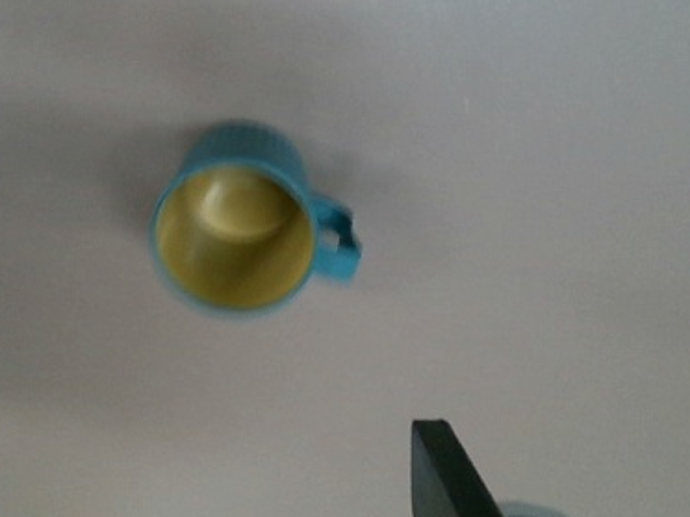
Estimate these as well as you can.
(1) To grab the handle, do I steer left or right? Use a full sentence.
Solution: The side of the gripper that the handle is on is the right.
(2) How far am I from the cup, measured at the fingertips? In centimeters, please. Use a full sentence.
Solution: From the fingertips, the distance to the cup comes to 27.5 cm.
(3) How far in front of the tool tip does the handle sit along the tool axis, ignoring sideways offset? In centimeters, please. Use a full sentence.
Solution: Only counting the approach direction, the handle is forward of the fingertip plane by 23.1 cm.
